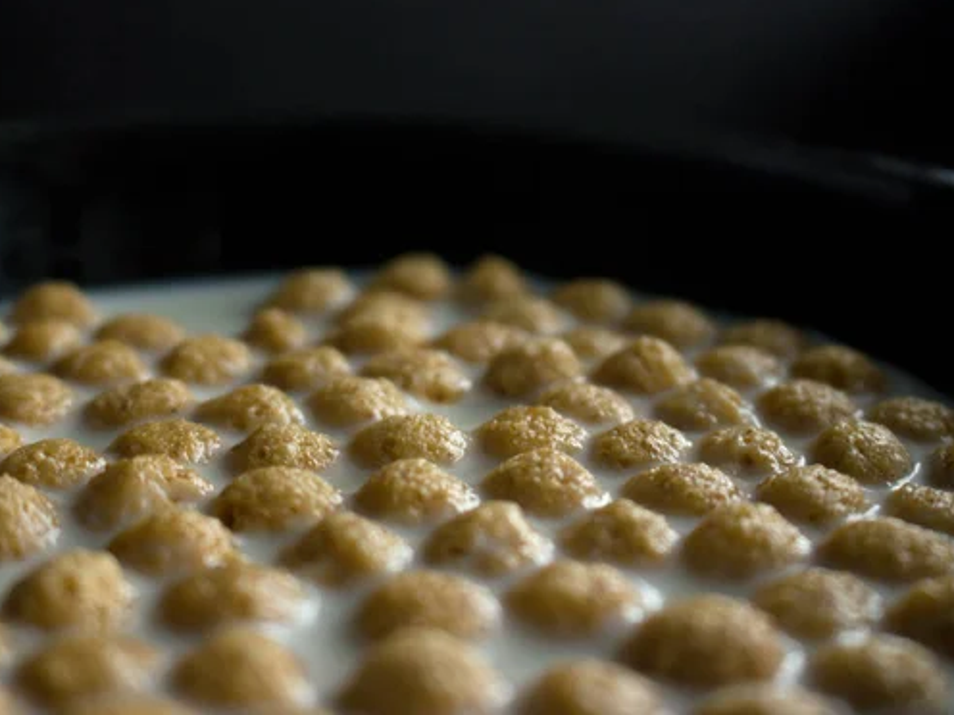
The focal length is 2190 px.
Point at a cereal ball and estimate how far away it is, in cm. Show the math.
Pixel: (706, 642)
Edges: (627, 642), (781, 644)
Apparent size = √((781 − 627)² + (644 − 642)²) = 154 px
Actual size ≈ 1.2 cm
Depth = focal length × actual size / apparent size = 2190 × 1.2 / 154 = 17.1 cm
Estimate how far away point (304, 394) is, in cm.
22.3
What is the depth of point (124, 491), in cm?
19.2
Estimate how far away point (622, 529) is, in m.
0.187
